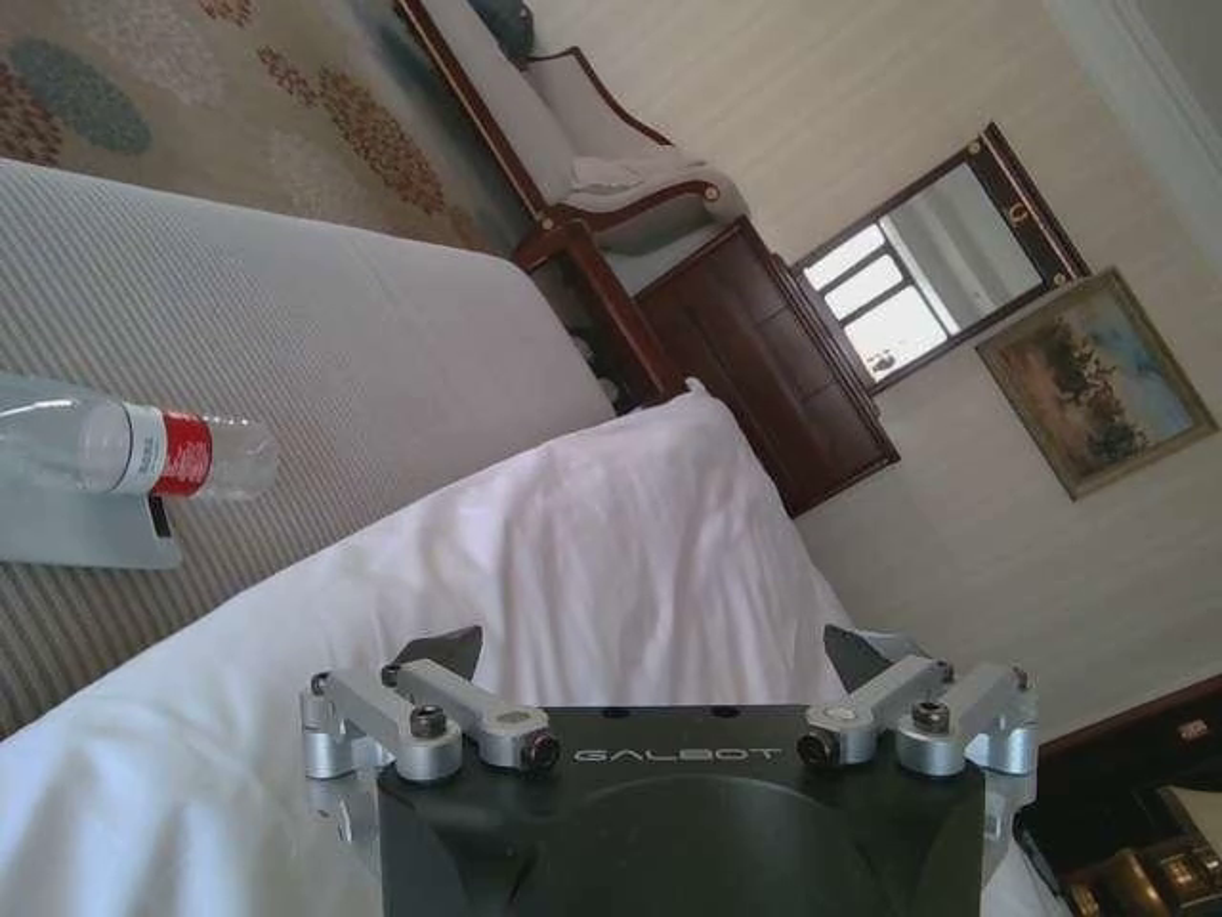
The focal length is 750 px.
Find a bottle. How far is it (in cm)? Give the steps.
Position in the image: (123, 447)
Edges: (126, 493), (141, 406)
Size in pixels = √((141 - 126)² + (493 - 406)²) = 88 px
True size ≈ 5.8 cm
Depth = focal length · true size / size in pixels = 750 · 5.8 / 88 = 49.4 cm
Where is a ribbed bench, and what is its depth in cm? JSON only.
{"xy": [287, 325], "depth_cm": 79.3}
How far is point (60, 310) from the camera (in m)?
0.567
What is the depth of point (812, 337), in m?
3.024
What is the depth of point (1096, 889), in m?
2.300
